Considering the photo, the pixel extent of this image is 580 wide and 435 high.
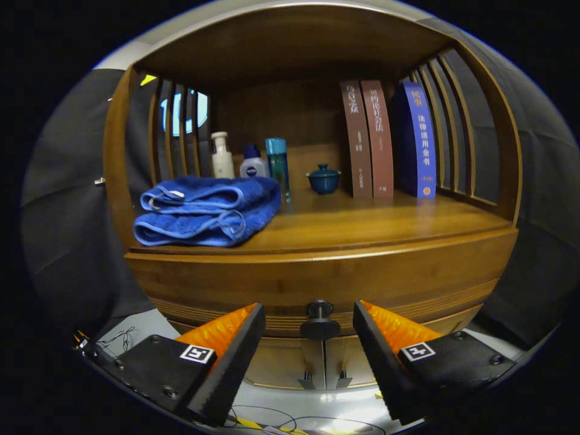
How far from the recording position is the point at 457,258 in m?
0.140

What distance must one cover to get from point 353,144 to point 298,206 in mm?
162

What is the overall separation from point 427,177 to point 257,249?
0.318 meters

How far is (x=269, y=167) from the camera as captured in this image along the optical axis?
14.90 inches

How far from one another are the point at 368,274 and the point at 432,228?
0.100 metres

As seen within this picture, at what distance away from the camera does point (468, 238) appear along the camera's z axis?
0.455 feet

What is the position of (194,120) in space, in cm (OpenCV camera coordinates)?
(-23.0, -26.2, 37.4)

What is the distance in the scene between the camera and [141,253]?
20.4cm

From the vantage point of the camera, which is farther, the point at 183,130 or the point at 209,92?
the point at 209,92

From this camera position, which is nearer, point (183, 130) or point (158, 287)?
point (158, 287)

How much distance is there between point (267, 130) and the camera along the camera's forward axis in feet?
1.521

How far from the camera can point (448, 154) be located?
277 millimetres

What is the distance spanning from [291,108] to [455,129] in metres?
0.386

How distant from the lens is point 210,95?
1.388ft

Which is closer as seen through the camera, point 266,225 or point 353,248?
point 353,248

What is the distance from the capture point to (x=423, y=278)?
0.150 metres

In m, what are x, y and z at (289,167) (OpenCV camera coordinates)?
(-0.004, -0.147, 0.487)
